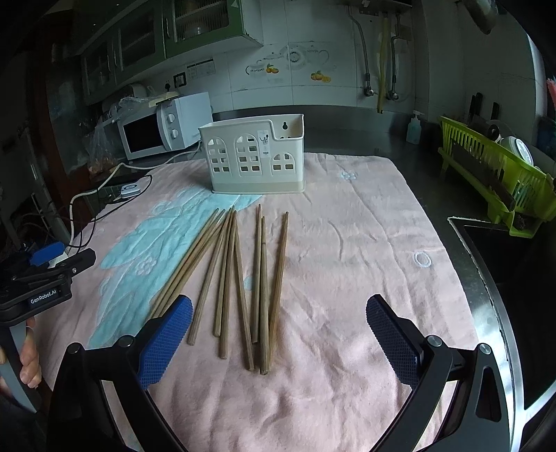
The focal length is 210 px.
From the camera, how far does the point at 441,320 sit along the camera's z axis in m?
0.17

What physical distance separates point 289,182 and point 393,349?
1.165 ft

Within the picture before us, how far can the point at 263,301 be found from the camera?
8.47 inches

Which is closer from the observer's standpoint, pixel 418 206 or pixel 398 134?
pixel 418 206

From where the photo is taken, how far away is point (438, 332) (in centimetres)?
16.2

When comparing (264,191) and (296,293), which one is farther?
(264,191)

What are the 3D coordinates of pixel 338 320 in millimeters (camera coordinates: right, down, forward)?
(62, 85, 198)

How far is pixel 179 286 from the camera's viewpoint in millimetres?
246

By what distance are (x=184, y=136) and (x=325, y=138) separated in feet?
2.00

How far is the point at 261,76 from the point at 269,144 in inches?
33.71

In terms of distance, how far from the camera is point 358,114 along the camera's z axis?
913 mm

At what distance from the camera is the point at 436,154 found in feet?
2.21

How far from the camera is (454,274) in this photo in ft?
0.71

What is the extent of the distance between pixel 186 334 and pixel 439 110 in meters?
1.20

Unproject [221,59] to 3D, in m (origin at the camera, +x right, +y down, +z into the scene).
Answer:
(-0.297, -0.947, 0.829)

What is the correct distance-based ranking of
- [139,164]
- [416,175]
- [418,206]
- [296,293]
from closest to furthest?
[296,293] → [418,206] → [416,175] → [139,164]

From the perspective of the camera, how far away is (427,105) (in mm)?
671

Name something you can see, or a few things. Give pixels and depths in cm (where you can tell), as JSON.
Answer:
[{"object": "green dish rack", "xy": [493, 174]}, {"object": "cream holder", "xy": [257, 158], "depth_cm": 37.0}, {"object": "pink towel", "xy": [347, 250], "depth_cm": 27.2}]
